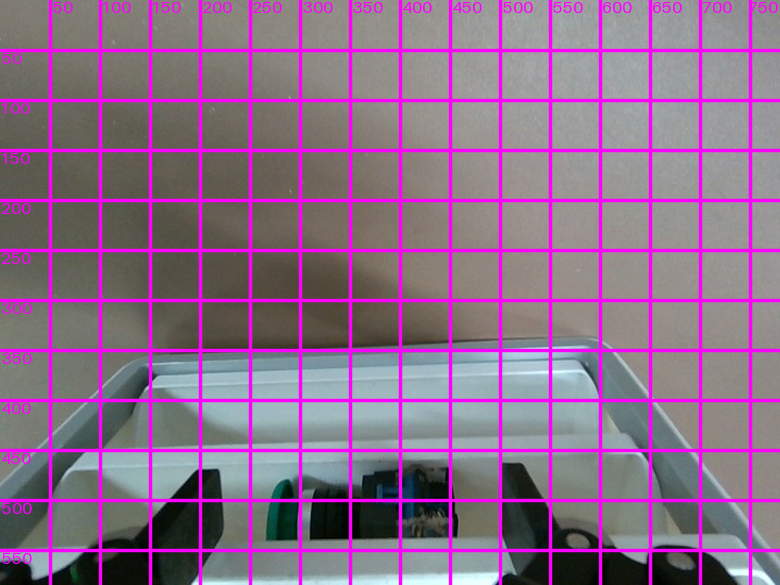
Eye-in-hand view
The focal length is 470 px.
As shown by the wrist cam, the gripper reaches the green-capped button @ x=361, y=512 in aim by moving down.
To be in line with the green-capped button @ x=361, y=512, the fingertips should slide 0.2 centimeters left.
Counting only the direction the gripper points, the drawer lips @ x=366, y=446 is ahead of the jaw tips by 4.2 centimeters.
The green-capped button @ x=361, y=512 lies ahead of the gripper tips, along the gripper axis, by 1.6 centimeters.
